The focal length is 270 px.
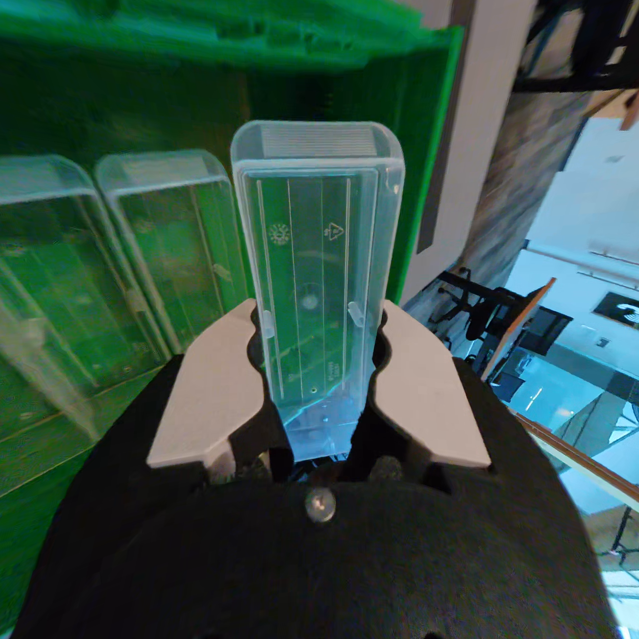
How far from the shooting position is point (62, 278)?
0.485 ft

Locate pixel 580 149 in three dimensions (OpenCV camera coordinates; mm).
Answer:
(3141, -2040, 3225)

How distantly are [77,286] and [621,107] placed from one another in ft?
16.673

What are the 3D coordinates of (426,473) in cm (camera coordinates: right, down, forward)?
(2.5, 3.6, 6.3)

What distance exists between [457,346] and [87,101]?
15.225 ft

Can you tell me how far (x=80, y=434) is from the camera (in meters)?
0.174

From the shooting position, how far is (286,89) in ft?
0.598

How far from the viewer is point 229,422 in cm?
6.9

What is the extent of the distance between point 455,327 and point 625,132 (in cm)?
270.1

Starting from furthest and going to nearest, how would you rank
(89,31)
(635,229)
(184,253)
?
(635,229) → (184,253) → (89,31)

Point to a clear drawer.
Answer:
(316, 249)

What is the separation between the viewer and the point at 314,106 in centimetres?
19.4

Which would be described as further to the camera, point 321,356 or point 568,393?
point 568,393

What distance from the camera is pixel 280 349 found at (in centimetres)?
12.5

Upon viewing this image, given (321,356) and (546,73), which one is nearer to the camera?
(321,356)

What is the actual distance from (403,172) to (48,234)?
6.81 inches

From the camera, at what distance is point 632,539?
149.78 inches

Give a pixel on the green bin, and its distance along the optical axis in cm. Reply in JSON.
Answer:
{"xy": [414, 146], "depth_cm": 16.2}

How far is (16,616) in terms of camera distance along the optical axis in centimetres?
13.8
